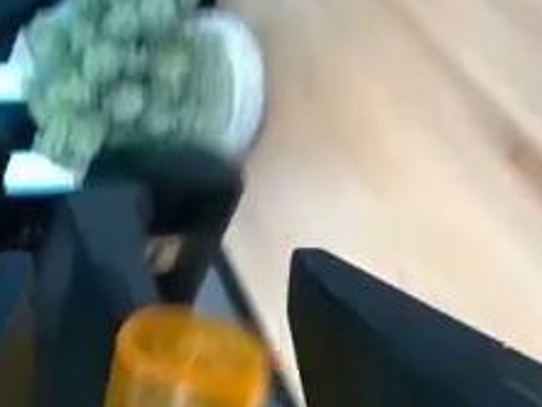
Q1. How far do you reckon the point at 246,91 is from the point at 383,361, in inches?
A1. 15.8 in

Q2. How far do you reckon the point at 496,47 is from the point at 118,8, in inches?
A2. 7.5 in

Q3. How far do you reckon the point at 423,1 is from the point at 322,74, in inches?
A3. 3.3 in

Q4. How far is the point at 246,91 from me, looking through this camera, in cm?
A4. 47.6 cm

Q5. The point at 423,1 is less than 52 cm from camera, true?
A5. yes

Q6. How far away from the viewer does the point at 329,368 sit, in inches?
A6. 3.8 in

